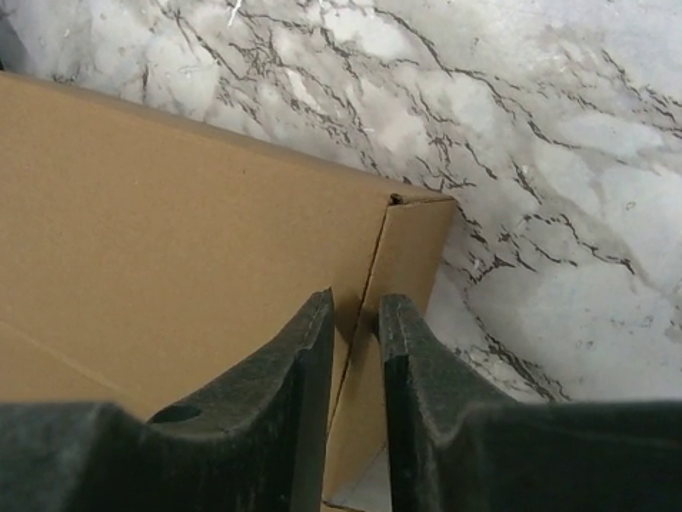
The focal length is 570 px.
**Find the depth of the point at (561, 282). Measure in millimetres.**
177 millimetres.

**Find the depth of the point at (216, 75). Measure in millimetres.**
229 millimetres.

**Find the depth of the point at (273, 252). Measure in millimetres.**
164 millimetres.

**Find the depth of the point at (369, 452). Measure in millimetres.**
187 millimetres.

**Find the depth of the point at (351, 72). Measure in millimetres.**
202 millimetres.

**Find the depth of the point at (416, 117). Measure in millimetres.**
193 millimetres.

